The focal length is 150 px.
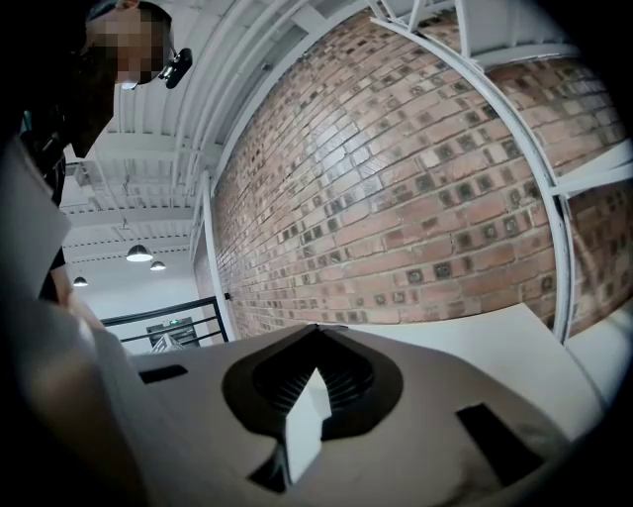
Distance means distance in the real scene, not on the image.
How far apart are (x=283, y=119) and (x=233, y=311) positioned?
76.47 inches

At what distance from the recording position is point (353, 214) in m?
0.504

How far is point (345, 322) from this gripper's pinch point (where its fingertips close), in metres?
0.529

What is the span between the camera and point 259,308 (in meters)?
1.074

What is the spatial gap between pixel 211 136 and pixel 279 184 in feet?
5.992

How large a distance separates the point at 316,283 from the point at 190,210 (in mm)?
3454

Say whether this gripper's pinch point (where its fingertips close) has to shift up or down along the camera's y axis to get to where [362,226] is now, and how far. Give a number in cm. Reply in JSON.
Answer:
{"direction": "up", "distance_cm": 13.6}

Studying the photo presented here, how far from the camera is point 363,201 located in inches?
18.72

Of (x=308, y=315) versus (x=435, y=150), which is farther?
(x=308, y=315)

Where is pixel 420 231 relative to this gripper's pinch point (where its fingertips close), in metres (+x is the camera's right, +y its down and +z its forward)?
(0.299, -0.108, 0.263)

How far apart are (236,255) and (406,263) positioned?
134.1 cm

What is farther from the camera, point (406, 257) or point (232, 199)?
point (232, 199)

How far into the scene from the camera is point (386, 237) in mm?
438

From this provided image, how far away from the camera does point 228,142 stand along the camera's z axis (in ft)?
4.193

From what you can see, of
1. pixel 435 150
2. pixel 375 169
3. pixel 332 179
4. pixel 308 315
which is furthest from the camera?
pixel 308 315

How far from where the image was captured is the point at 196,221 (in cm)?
259.8

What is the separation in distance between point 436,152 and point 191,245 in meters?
4.612

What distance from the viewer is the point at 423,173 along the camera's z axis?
34.2cm

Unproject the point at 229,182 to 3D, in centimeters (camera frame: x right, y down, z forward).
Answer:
(-88.4, -69.0, 131.1)

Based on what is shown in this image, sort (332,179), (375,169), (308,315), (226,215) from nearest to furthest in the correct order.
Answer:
(375,169), (332,179), (308,315), (226,215)

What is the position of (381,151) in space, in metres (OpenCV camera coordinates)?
(0.208, -0.324, 0.410)

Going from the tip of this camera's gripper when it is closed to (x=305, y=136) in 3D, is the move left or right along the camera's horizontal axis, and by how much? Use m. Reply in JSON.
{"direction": "left", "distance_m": 0.051}

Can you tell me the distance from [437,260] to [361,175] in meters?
0.358

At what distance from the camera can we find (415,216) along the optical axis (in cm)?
37.4

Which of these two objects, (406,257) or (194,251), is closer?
(406,257)

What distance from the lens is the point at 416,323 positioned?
385 mm

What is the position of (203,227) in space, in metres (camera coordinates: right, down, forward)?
(-2.297, -0.474, 2.565)
